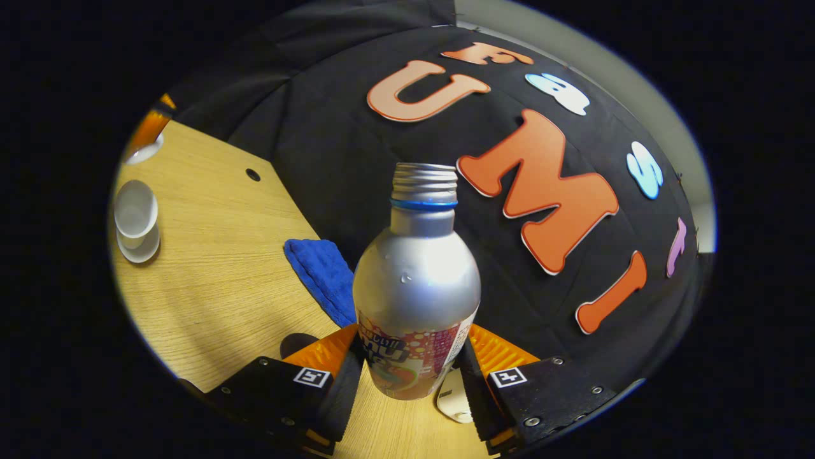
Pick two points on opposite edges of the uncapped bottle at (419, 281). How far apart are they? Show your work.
Actual size: about 5.7 cm
Edges: (353, 281), (480, 281)
Size in pixels = 480 - 353 = 127 px
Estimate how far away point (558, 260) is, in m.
0.37
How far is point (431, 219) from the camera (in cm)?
8.0
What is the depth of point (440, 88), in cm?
42.7
